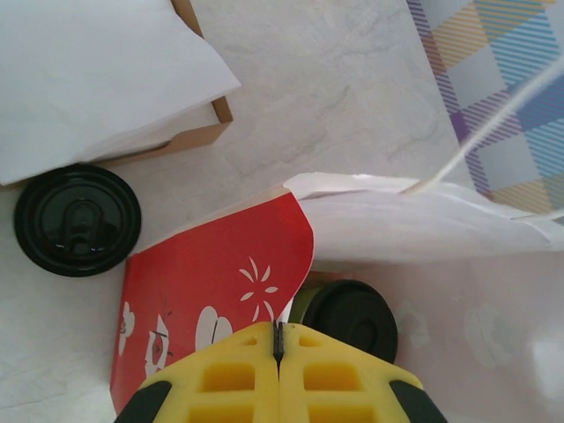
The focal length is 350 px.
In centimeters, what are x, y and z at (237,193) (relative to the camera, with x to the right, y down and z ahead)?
(-4.4, -2.2, 39.0)

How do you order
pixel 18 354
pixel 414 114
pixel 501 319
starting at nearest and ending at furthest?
1. pixel 501 319
2. pixel 18 354
3. pixel 414 114

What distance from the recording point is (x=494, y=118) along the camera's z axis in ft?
2.147

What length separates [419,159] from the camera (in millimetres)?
571

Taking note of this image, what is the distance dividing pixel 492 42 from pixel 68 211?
733mm

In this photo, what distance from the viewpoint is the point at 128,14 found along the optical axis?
1.072 feet

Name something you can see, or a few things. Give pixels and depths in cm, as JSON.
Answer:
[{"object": "marble-look counter", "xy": [336, 106], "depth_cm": 50.0}, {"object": "loose black lid", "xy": [77, 219], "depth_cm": 28.7}, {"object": "brown box", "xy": [207, 132], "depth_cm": 34.1}]

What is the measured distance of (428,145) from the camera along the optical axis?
1.947ft

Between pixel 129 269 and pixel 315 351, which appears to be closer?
pixel 315 351

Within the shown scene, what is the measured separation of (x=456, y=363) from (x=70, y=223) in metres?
0.314

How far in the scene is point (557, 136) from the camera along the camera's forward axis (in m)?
0.584

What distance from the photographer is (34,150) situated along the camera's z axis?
0.249 meters

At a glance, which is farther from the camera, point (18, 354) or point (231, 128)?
point (231, 128)

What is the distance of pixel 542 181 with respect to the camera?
61.6 cm

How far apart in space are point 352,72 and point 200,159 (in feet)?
0.985

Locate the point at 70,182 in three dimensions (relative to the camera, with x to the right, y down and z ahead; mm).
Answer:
(-167, -24, 278)

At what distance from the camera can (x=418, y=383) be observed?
0.209ft

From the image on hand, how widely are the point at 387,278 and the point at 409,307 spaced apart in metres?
0.029
